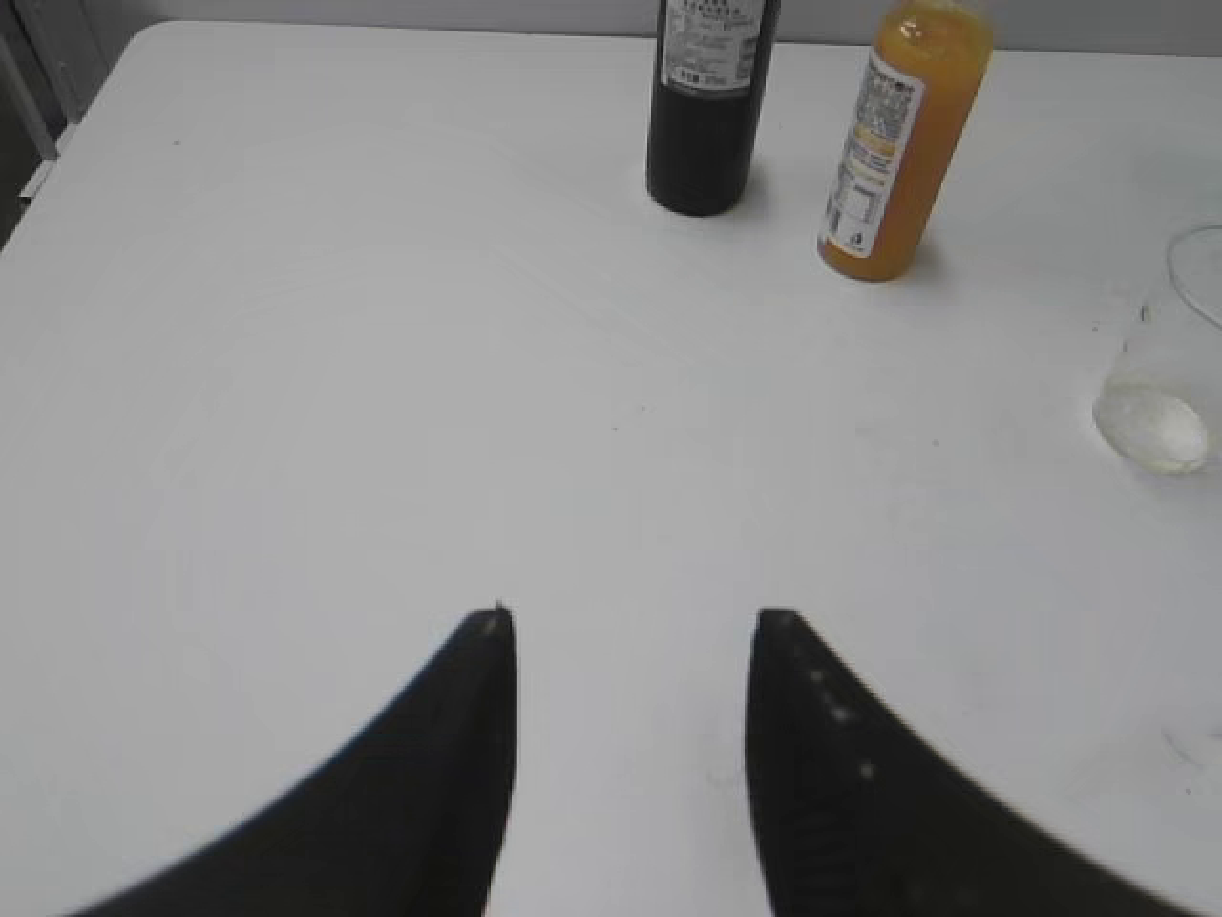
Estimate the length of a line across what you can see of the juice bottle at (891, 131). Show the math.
Actual span ≈ 5.0 cm
Endpoints: (855, 118), (951, 153)
Span in the image = √((951 − 855)² + (153 − 118)²) = 102 px
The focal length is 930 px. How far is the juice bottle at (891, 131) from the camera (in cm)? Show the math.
Depth = focal length × actual span / span in the image = 930 × 5.0 / 102 = 45.6 cm
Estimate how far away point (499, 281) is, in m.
0.503
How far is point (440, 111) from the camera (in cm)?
59.9
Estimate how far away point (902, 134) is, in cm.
44.8
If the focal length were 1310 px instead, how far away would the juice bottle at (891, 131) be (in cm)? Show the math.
Depth = focal length × actual span / span in the image = 1310 × 5.0 / 102 = 64.2 cm
